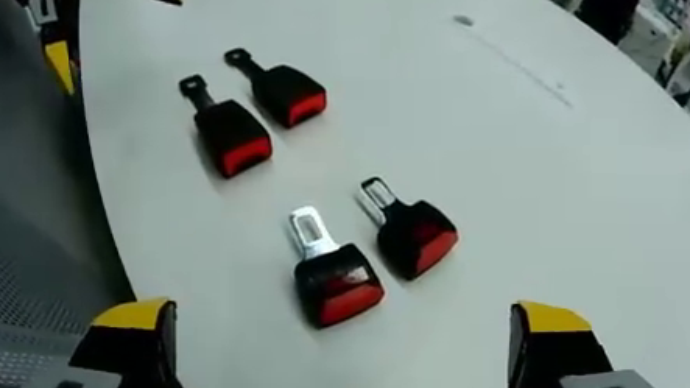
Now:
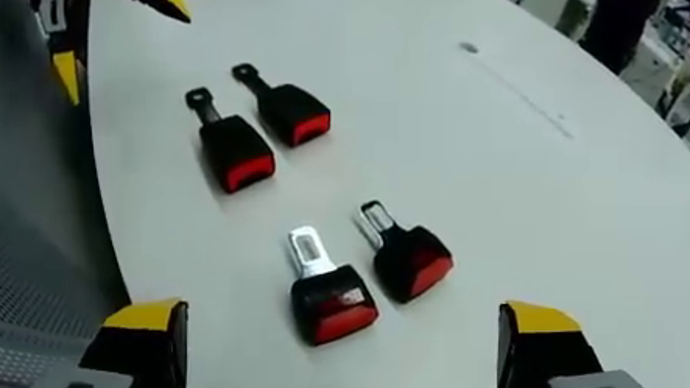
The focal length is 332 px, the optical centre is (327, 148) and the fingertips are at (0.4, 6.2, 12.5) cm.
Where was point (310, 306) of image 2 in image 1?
[315, 287]
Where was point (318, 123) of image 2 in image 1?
[314, 103]
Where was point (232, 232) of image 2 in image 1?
[231, 217]
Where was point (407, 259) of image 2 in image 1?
[410, 235]
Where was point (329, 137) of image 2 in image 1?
[325, 116]
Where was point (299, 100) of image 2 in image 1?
[294, 81]
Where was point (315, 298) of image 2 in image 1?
[319, 279]
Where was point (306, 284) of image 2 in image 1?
[309, 265]
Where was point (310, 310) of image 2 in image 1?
[315, 292]
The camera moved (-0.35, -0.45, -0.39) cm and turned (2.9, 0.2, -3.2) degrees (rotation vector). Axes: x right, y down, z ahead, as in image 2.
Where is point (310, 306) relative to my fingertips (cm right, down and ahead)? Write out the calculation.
Same point in image 1: (315, 287)
Lens distortion: small
Without the rotation = (315, 287) rotated by (-2.9, -0.2, 3.2) degrees = (305, 306)
Shift in x = 305 − 310 = -5 px, too small to triangulate
Estimated depth ≈ 20.2 cm
Right of the camera ≈ -1.1 cm
Down from the camera ≈ 10.5 cm
From the fingertips = (right, down, depth) − fingertips = (-1.1, 10.5, 20.2) − (0.4, 6.2, 12.5) = (-1.5, 4.3, 7.7) cm
If I closed now, would that point be between the fingertips? no
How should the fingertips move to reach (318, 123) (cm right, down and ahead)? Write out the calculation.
Same point in image 1: (314, 103)
Lens distortion: small
Without the rotation = (314, 103) rotated by (-2.9, -0.2, 3.2) degrees = (315, 119)
Shift in y = 119 − 123 = -4 px, too small to triangulate
Estimated depth ≈ 33.2 cm
Right of the camera = (x − centre x) × depth / focal length = (318 − 327) × 33.2 / 332 = -0.9 cm
Down from the camera = (y − centre y) × depth / focal length = (123 − 148) × 33.2 / 332 = -2.5 cm
From the fingertips = (right, down, depth) − fingertips = (-0.9, -2.5, 33.2) − (0.4, 6.2, 12.5) = (-1.3, -8.7, 20.7) cm
If I closed now, would that point be between the fingertips? no
